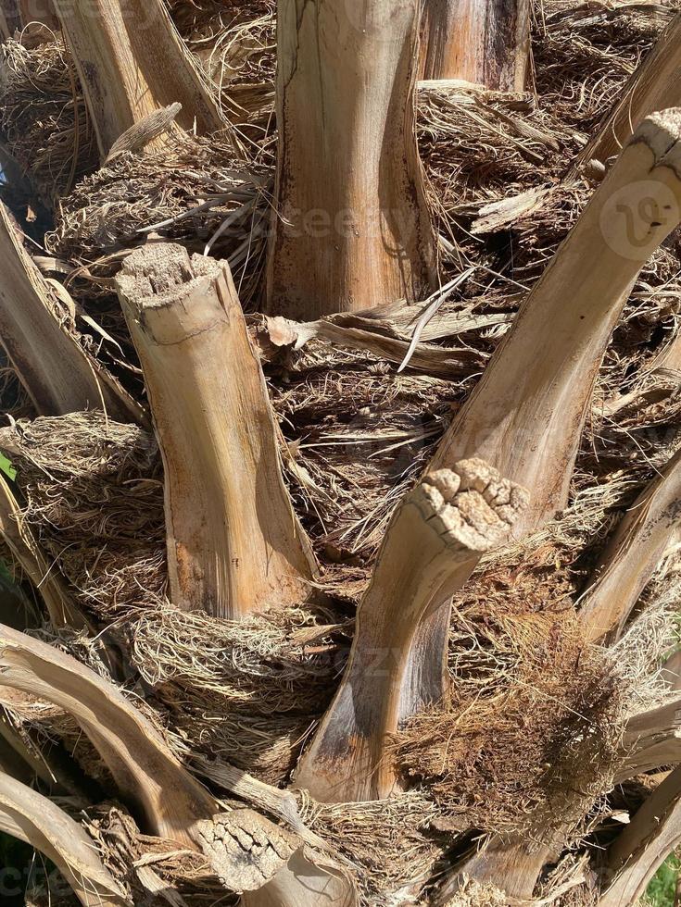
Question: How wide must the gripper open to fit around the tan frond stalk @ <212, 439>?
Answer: The tan frond stalk @ <212, 439>: about 0.067 m.

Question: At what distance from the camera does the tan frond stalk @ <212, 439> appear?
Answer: The depth is 0.724 m.

